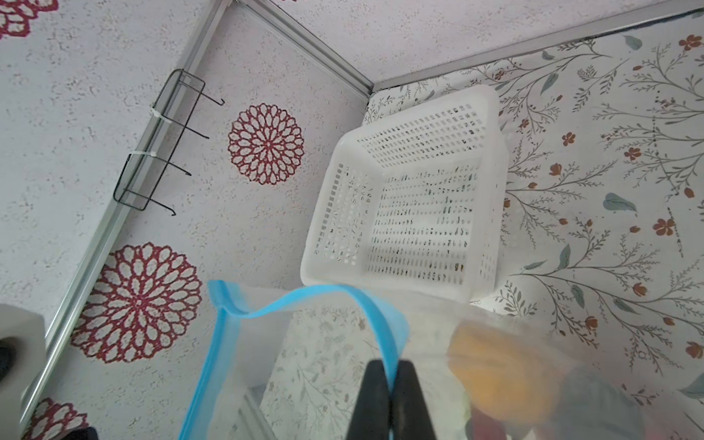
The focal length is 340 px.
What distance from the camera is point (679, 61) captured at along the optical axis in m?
0.309

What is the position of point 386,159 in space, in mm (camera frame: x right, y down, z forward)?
(69, -109, 627)

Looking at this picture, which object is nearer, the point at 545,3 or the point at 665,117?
the point at 665,117

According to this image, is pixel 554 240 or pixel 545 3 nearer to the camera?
pixel 554 240

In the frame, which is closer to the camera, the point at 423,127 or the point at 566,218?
the point at 566,218

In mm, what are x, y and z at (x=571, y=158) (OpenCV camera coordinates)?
(268, -71, 377)

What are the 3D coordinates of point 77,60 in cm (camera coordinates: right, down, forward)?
(-45.4, -25.3, 60.6)

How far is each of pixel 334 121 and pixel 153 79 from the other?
0.382 m

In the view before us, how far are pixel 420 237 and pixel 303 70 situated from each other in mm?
502

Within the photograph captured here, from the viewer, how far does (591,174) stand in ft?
1.161

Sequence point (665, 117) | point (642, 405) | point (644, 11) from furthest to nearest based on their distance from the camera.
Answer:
point (644, 11)
point (665, 117)
point (642, 405)

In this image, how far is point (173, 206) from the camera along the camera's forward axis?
707mm

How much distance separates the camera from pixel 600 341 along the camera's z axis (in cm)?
31.1

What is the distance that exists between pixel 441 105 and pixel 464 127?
0.154 feet

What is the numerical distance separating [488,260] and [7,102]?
0.739m

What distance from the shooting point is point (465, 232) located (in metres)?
0.468

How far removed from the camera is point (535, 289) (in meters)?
0.373

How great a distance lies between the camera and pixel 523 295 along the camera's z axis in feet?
1.254

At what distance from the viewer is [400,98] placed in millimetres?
725

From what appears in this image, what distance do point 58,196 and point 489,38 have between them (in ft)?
2.523

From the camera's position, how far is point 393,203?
0.619 metres

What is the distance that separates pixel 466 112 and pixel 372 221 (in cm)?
28.2

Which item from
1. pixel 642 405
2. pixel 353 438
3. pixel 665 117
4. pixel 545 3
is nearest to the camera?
pixel 353 438
